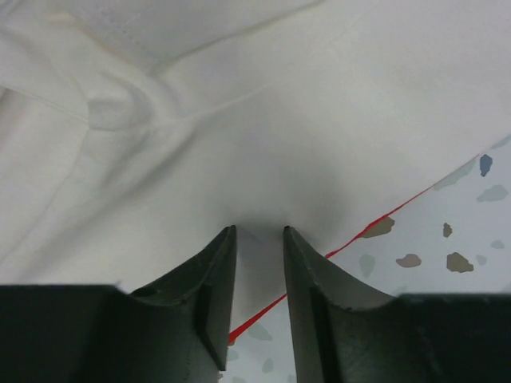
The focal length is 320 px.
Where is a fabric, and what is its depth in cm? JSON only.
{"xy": [309, 121], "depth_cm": 13.9}
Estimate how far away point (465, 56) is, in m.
0.138
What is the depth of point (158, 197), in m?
0.144
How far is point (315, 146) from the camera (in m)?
0.142
